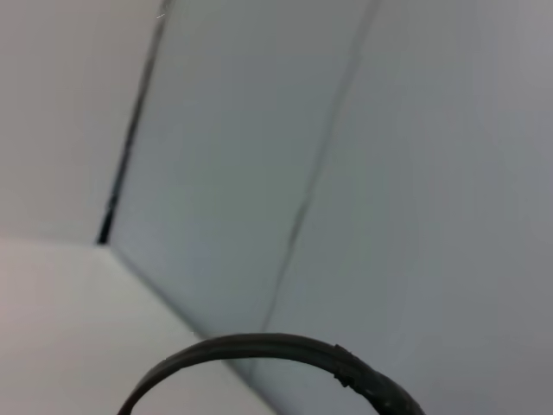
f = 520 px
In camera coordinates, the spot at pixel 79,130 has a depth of 769mm.
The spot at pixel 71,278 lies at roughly 702mm from the camera.
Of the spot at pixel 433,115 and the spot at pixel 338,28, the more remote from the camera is the spot at pixel 338,28.
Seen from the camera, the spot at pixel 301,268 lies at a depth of 553mm.
